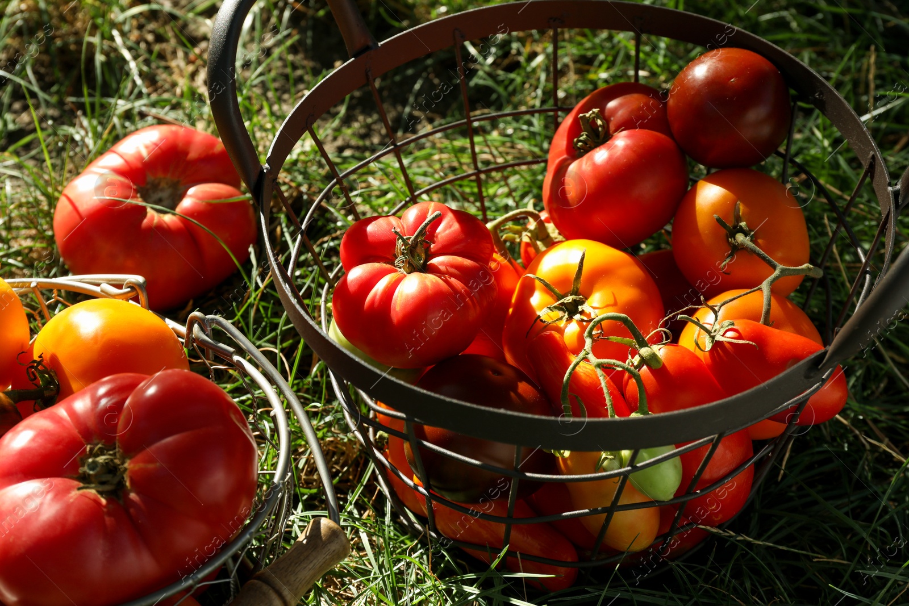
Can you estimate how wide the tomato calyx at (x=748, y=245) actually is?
4.0 cm
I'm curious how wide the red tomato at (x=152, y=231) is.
10.5 cm
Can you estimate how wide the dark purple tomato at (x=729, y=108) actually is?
5.8 cm
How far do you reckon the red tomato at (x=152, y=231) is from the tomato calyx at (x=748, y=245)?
32.9 cm
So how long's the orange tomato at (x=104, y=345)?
6.4 cm
